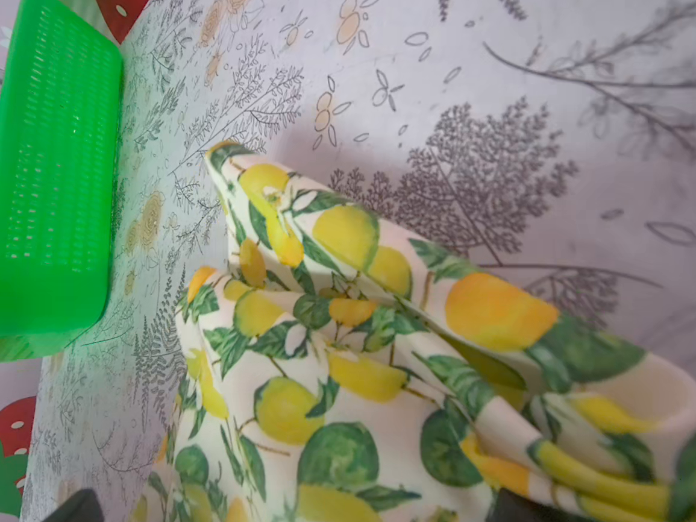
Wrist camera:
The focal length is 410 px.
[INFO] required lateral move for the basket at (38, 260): left
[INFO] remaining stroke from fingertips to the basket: 24.1 centimetres
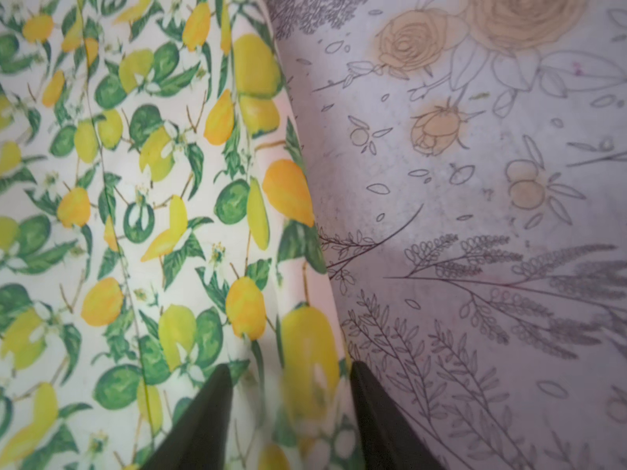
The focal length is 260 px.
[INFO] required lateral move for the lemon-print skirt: left
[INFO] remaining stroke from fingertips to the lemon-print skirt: 4.2 centimetres
